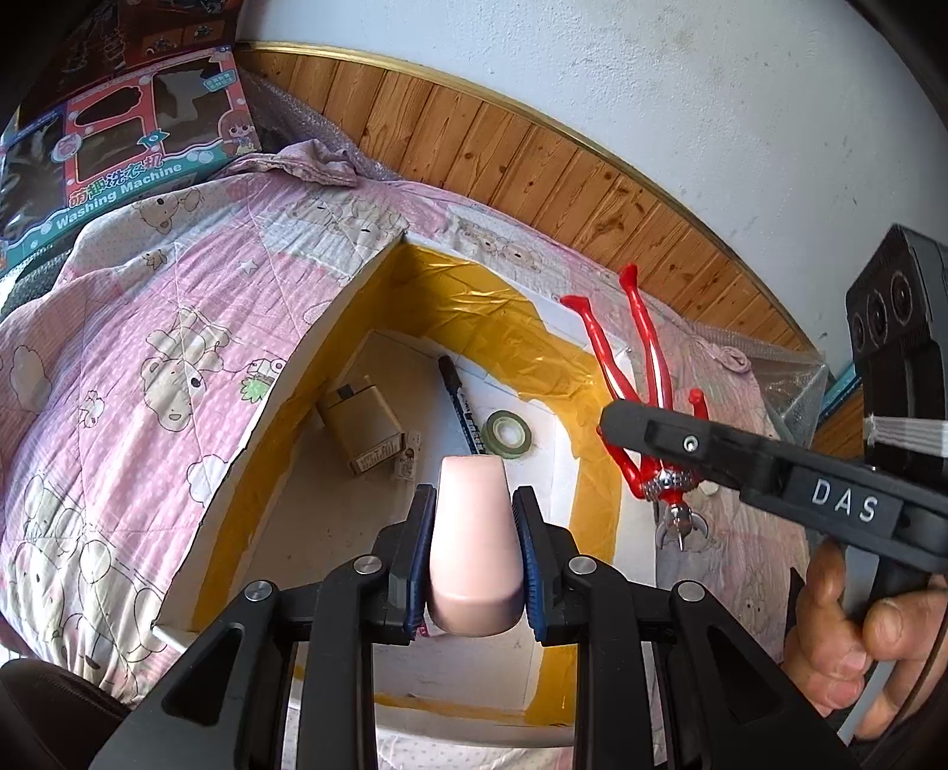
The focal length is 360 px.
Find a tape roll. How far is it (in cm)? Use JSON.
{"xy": [505, 434], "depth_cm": 34.6}
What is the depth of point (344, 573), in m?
0.07
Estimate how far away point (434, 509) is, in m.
0.10
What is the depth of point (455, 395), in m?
0.34
